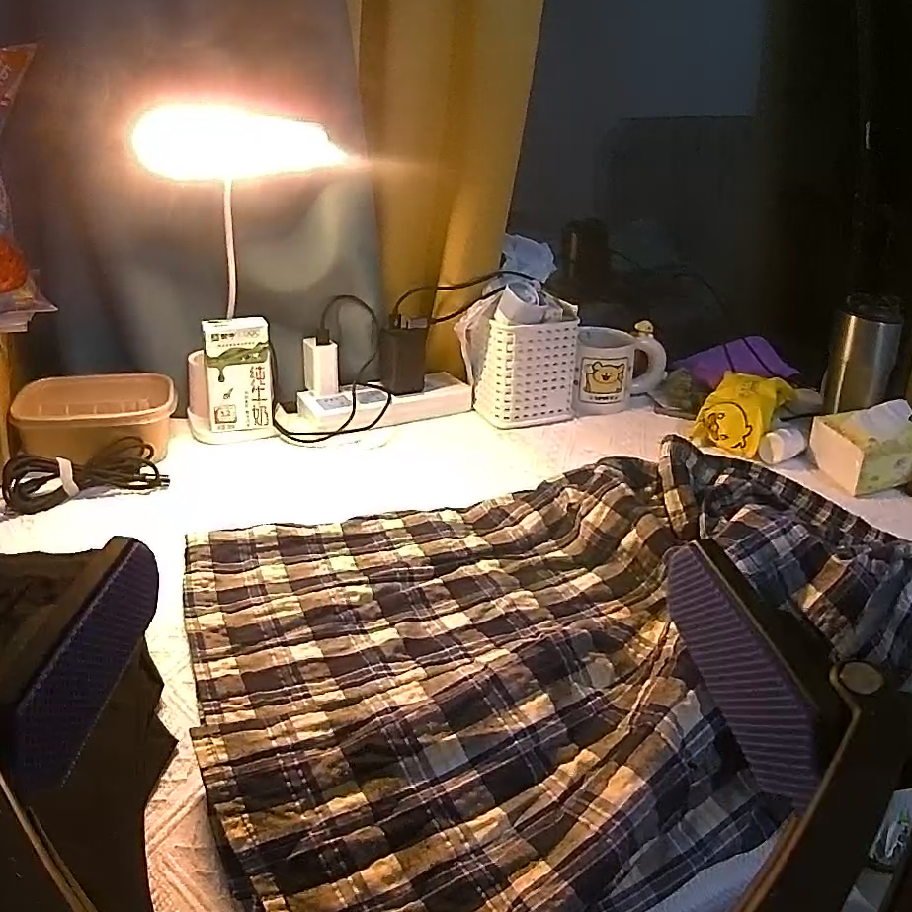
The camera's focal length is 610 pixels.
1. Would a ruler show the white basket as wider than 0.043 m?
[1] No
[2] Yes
[2]
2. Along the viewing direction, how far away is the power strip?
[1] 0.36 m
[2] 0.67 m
[2]
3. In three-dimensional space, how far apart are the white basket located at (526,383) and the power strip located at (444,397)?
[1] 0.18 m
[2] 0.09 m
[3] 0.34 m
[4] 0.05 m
[2]
